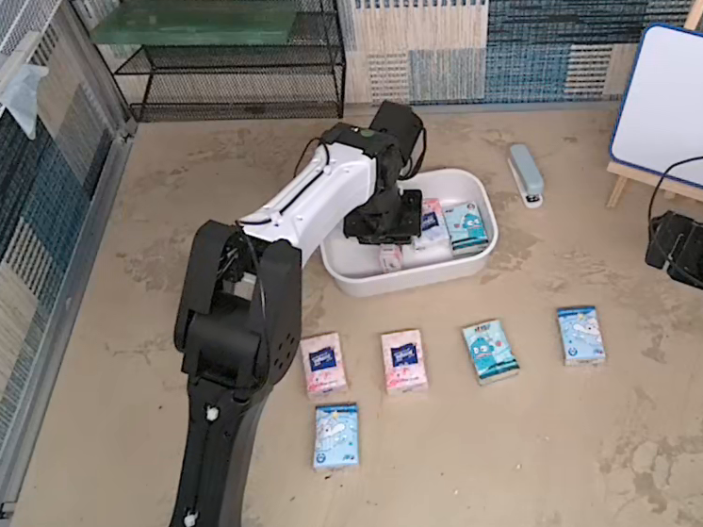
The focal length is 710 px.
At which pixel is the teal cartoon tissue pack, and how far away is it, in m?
(491, 355), 0.916 m
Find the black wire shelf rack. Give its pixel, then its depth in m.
(302, 79), 1.214 m
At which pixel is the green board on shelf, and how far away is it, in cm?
(134, 20), 100.5 cm
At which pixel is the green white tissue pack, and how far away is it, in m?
(464, 223), 1.043 m
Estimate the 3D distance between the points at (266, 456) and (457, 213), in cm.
41.6
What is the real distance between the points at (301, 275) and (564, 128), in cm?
71.8
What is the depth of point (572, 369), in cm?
92.8
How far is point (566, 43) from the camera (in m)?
1.177
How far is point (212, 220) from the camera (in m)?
0.613
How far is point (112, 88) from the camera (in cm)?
102.5
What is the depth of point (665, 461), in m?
0.862
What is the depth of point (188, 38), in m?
0.964
